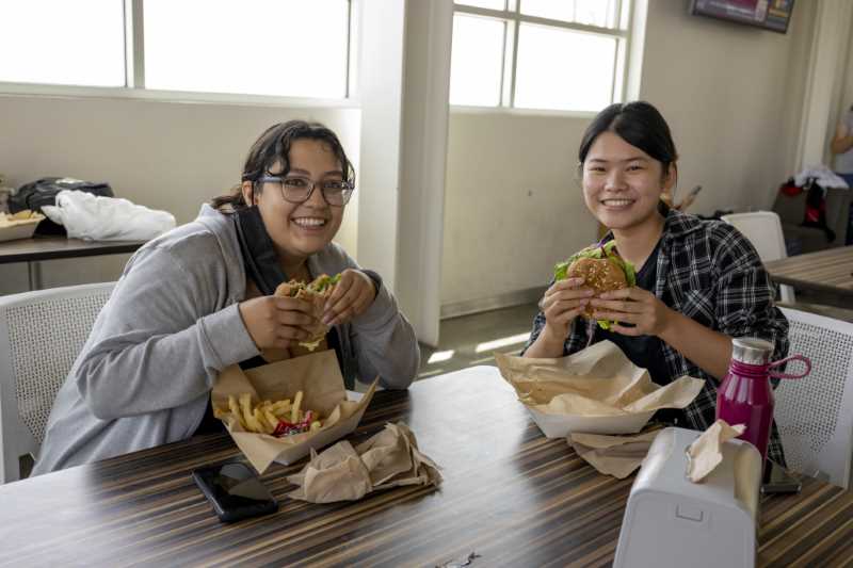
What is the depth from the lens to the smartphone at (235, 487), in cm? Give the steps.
Edges: (193, 471), (277, 508)
True size across the view ~ 13.1 cm
Size in the image = sqrt((277 - 193)**2 + (508 - 471)**2) = 92 px
Focal length ~ 790 px
Distance = focal length * true size / size in the image = 790 * 13.1 / 92 = 112.5 cm
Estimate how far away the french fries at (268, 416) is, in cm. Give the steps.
Edges: (217, 418), (318, 413)
True size across the view ~ 16.7 cm
Size in the image = sqrt((318 - 217)**2 + (418 - 413)**2) = 101 px
Distance = focal length * true size / size in the image = 790 * 16.7 / 101 = 130.6 cm
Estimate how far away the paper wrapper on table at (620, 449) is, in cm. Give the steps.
Edges: (567, 437), (661, 429)
True size across the view ~ 15.6 cm
Size in the image = sqrt((661 - 567)**2 + (437 - 429)**2) = 94 px
Distance = focal length * true size / size in the image = 790 * 15.6 / 94 = 131.1 cm
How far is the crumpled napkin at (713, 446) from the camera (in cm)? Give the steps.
Edges: (741, 424), (690, 481)
True size across the view ~ 9.0 cm
Size in the image = sqrt((741 - 690)**2 + (481 - 424)**2) = 76 px
Distance = focal length * true size / size in the image = 790 * 9.0 / 76 = 93.6 cm
